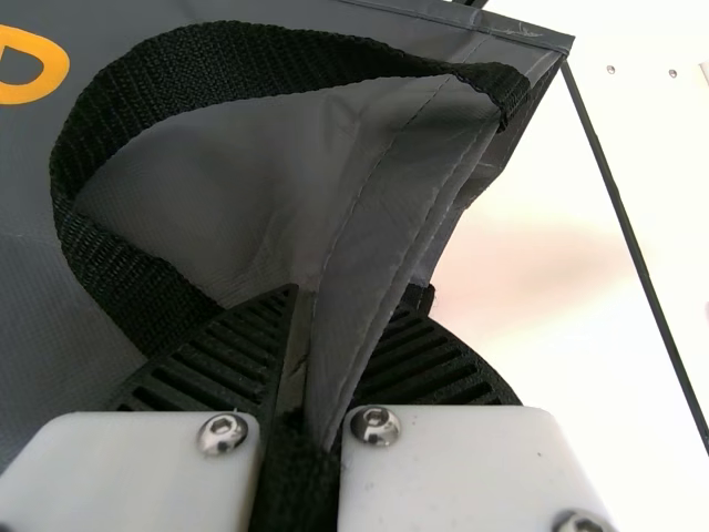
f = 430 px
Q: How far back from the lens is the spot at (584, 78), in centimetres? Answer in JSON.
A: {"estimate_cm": 53.7}
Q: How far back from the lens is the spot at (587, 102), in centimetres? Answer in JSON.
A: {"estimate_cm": 52.7}
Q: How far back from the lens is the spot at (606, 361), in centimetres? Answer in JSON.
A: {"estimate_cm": 42.3}
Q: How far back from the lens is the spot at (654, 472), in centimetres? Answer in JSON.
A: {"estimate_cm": 41.0}
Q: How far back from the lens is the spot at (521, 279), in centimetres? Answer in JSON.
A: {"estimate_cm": 41.2}
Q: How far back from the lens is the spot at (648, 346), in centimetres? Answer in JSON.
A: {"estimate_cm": 45.2}
